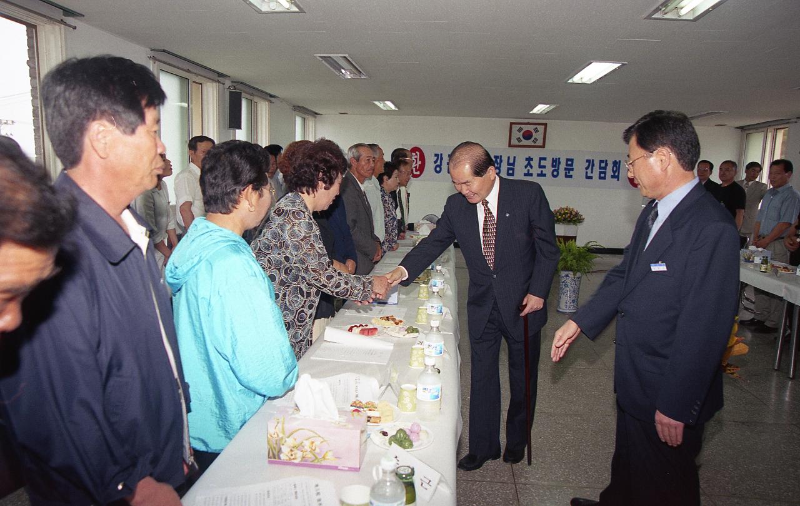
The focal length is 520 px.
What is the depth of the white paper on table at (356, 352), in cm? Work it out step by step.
Endpoints: (313, 352), (390, 358)
Actual size ≈ 30.6 cm
Size in the image = √((390 - 313)² + (358 - 352)²) = 77 px
Distance = focal length · actual size / size in the image = 520 · 30.6 / 77 = 206.6 cm
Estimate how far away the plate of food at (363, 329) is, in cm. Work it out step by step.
Endpoints: (348, 327), (379, 333)
Actual size ≈ 13.9 cm
Size in the image = √((379 - 348)² + (333 - 327)²) = 32 px
Distance = focal length · actual size / size in the image = 520 · 13.9 / 32 = 225.9 cm
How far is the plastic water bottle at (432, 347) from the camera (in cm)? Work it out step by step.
Endpoints: (435, 319), (435, 367)
Actual size ≈ 18.1 cm
Size in the image = 367 - 319 = 48 px
Distance = focal length · actual size / size in the image = 520 · 18.1 / 48 = 196.1 cm
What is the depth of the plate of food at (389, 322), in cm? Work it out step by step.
Endpoints: (372, 323), (402, 319)
Actual size ≈ 14.6 cm
Size in the image = √((402 - 372)² + (323 - 319)²) = 30 px
Distance = focal length · actual size / size in the image = 520 · 14.6 / 30 = 253.1 cm
